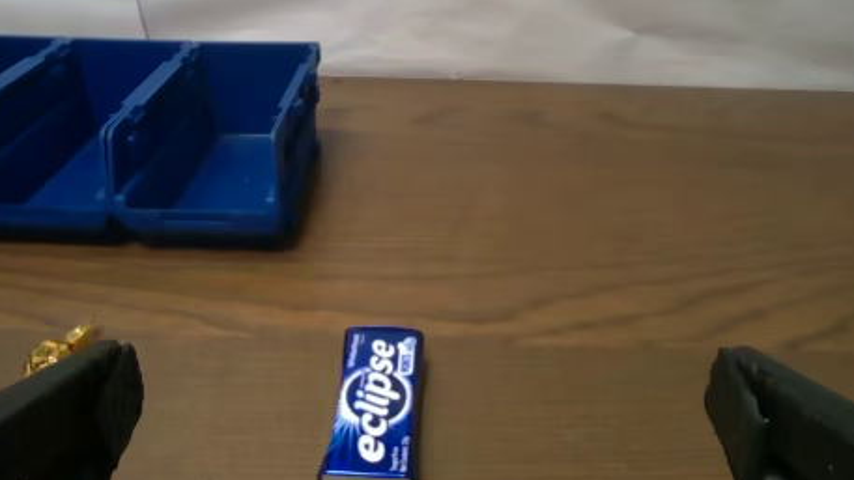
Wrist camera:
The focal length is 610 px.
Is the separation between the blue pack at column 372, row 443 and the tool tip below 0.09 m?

no

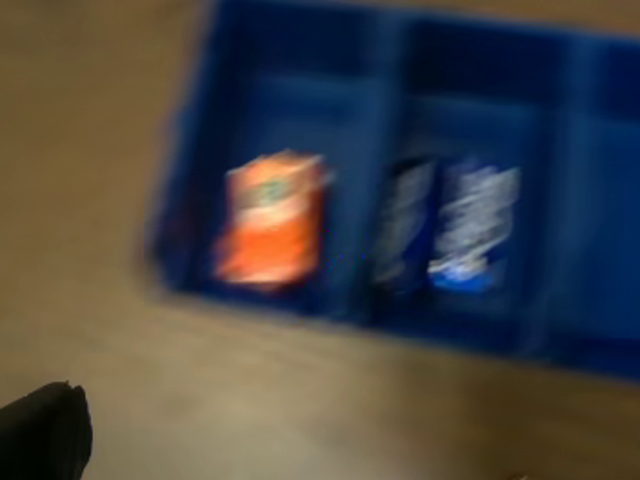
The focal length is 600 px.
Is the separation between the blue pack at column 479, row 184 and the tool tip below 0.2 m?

no

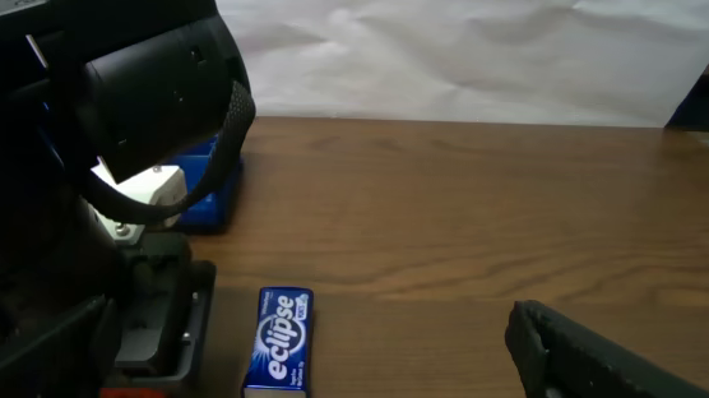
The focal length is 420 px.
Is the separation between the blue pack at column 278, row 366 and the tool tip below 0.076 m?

no

